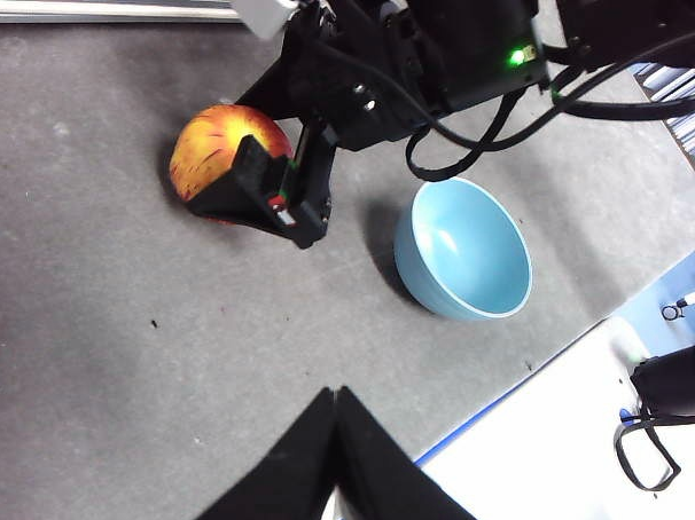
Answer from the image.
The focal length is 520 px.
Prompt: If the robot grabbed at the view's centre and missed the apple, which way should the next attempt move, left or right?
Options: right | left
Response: left

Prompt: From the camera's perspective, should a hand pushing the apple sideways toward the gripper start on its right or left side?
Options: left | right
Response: left

